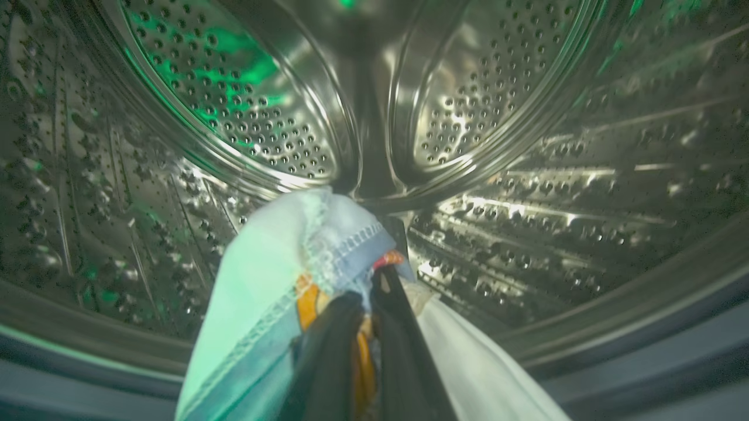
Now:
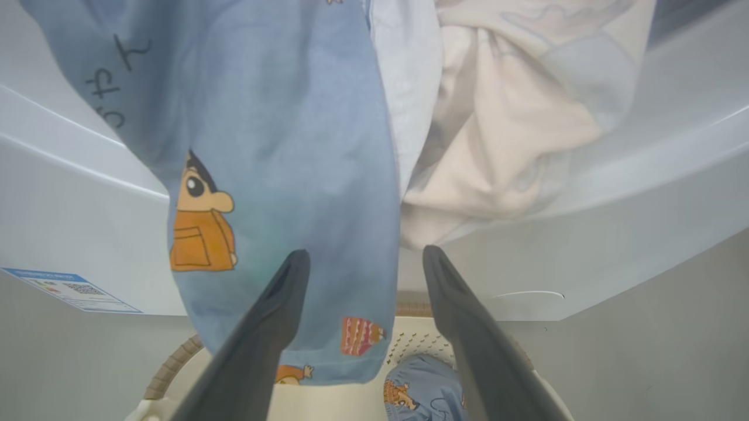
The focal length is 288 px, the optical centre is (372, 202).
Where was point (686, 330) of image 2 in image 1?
out of view
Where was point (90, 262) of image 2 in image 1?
out of view
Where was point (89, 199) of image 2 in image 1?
out of view
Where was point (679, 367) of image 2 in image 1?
out of view
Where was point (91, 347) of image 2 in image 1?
out of view
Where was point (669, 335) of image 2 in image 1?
out of view
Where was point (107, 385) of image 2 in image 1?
out of view
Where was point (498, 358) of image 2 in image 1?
on the gripper
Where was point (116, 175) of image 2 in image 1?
out of view
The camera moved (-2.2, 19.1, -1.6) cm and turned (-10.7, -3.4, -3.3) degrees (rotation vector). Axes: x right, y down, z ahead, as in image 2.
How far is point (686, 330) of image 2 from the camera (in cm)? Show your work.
Match in image 1: out of view, so can't triangulate
Depth ≈ 35.5 cm
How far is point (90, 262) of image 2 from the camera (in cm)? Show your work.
Match in image 1: out of view, so can't triangulate
Depth ≈ 19.4 cm
